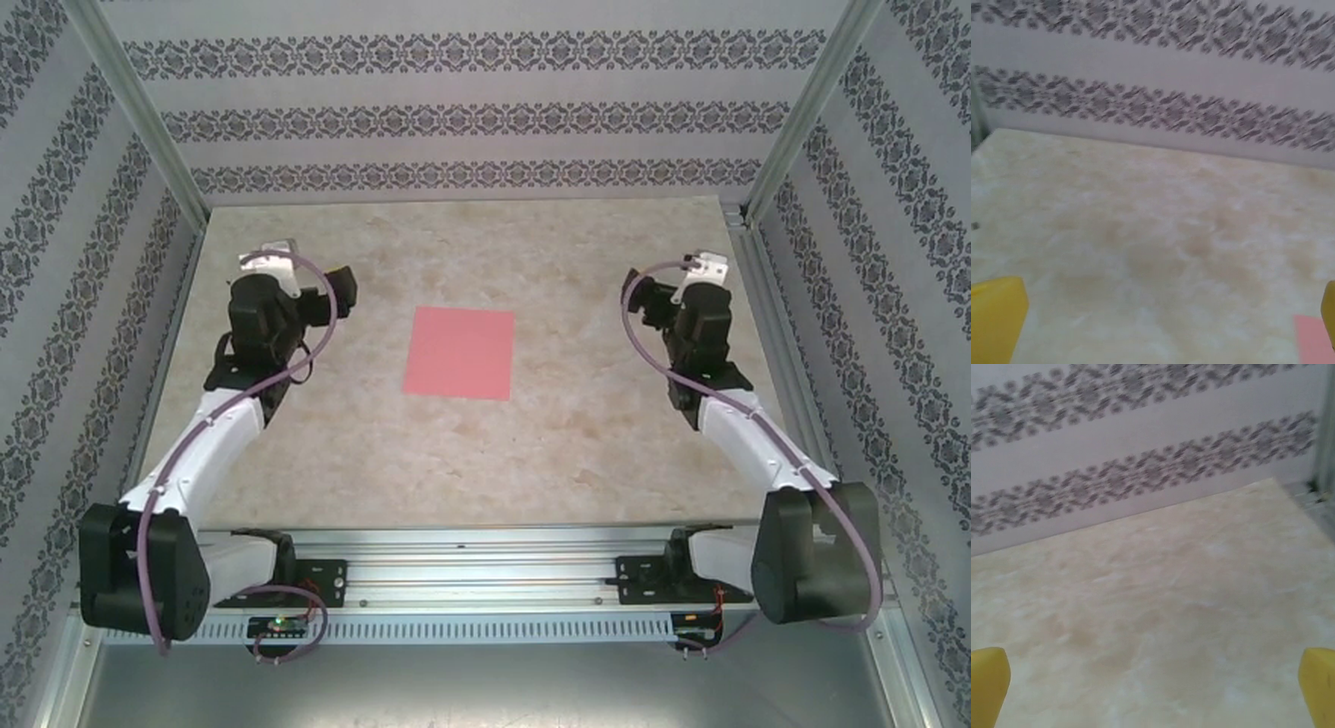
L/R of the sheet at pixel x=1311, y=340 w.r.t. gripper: right
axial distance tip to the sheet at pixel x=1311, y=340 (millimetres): 135
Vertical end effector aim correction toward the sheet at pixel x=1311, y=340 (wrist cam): down
